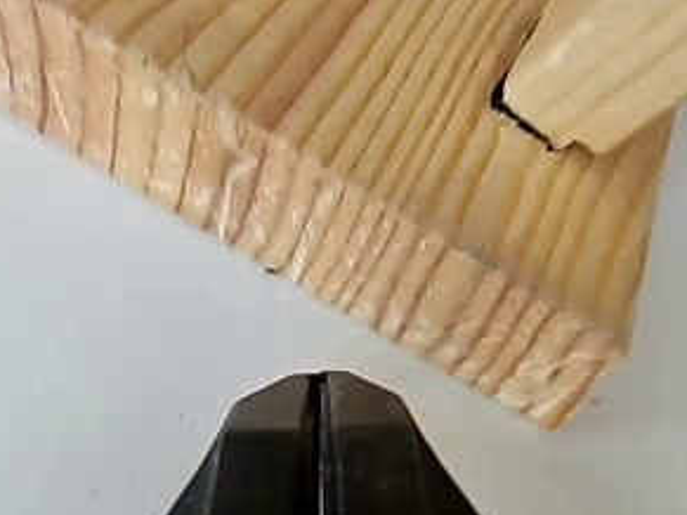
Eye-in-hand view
1. how far away is pixel (x=55, y=164) from the camera in this shot
a. 4.9 inches
b. 17.4 inches
c. 9.3 inches
d. 32.8 inches
a.
2. depth from camera for pixel (x=185, y=251)
a. 4.8 inches
b. 2.2 inches
a.
3. Does the camera see pixel (x=541, y=43) at a greater distance than pixel (x=393, y=431)?
a. Yes
b. No
a.
4. distance pixel (x=393, y=431) and pixel (x=76, y=237)
a. 2.7 inches
b. 1.3 inches
c. 5.5 inches
d. 11.3 inches
a.
5. what depth is pixel (x=76, y=237) at
a. 4.7 inches
b. 3.1 inches
c. 2.0 inches
a.
6. How far is pixel (x=69, y=336) from me, looking through this camera?
a. 8.5 inches
b. 4.3 inches
b.
7. Please estimate how far pixel (x=322, y=201) lies from pixel (x=55, y=164).
a. 8.0 inches
b. 3.9 inches
c. 1.9 inches
c.
8. In this photo, does pixel (x=322, y=201) lie less than 8 inches from the point the shot was taken from?
a. Yes
b. No
a.
